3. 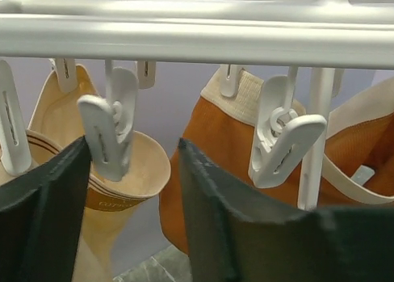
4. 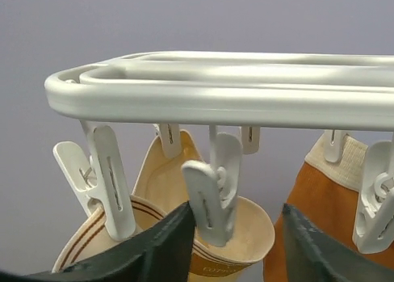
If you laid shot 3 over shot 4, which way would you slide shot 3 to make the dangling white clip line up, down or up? Down
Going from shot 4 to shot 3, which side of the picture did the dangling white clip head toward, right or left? Left
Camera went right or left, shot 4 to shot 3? Right
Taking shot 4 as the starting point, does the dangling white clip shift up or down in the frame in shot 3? Up
